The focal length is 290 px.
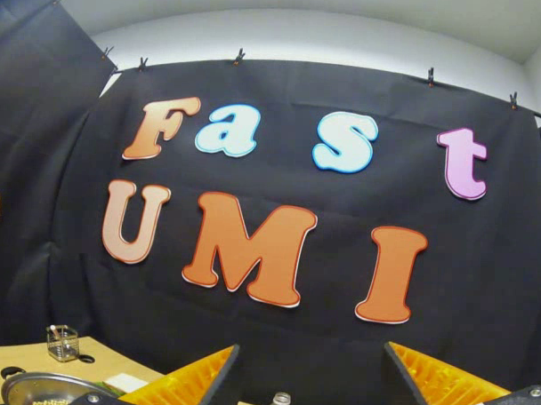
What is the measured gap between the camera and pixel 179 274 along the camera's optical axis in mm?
791

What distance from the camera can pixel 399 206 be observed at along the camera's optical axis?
739mm

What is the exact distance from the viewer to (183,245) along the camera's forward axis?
81.6cm

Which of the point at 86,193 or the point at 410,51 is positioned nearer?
the point at 86,193

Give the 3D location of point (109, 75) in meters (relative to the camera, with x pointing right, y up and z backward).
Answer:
(-0.888, 0.780, -1.201)

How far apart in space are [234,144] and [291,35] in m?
1.28

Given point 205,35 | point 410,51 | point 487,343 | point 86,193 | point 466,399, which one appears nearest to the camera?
point 466,399

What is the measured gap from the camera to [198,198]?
0.85 metres

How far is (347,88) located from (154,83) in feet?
2.81

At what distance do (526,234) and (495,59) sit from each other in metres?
1.87

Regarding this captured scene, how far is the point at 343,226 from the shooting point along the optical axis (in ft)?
2.46

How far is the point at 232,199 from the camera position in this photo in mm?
826

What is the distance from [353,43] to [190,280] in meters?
1.79

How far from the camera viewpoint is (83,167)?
103.1 cm

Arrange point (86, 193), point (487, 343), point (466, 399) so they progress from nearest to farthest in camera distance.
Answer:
1. point (466, 399)
2. point (487, 343)
3. point (86, 193)

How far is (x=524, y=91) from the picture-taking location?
1.29 metres

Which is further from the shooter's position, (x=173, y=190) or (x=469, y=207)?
(x=173, y=190)

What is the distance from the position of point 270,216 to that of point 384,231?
320 millimetres

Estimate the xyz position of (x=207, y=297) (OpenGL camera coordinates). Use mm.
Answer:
(-185, -301, -756)

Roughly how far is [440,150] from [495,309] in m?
0.59

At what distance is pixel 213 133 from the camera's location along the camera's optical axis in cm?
94.0

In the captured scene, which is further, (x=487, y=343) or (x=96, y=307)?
(x=96, y=307)

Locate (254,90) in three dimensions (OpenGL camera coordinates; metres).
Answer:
(-0.072, 0.472, -0.985)
